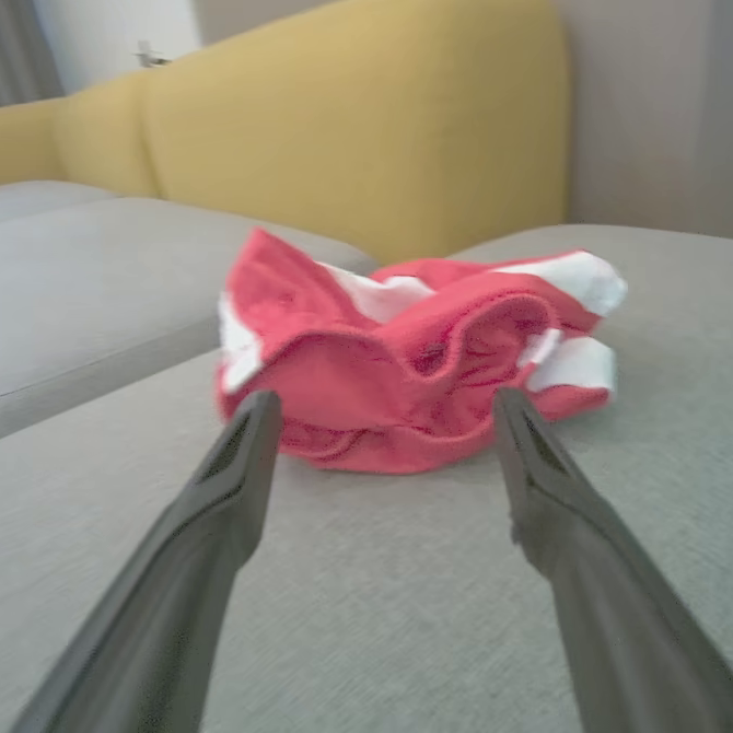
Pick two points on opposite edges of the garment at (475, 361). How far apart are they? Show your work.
True span ≈ 18.5 cm
Edge pixels: (221, 344), (614, 371)
Apparent span = √((614 - 221)² + (371 - 344)²) = 394 px
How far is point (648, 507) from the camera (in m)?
0.22
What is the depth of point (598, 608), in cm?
6.6
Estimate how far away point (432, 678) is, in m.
0.17
